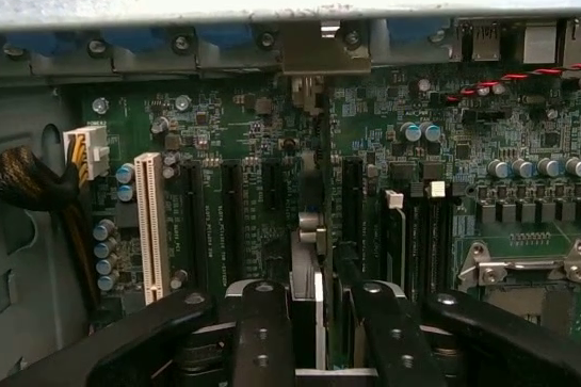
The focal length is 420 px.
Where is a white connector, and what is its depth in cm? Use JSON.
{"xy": [95, 135], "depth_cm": 19.9}
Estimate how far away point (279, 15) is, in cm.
6.0
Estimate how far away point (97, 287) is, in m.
0.219
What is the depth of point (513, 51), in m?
0.192
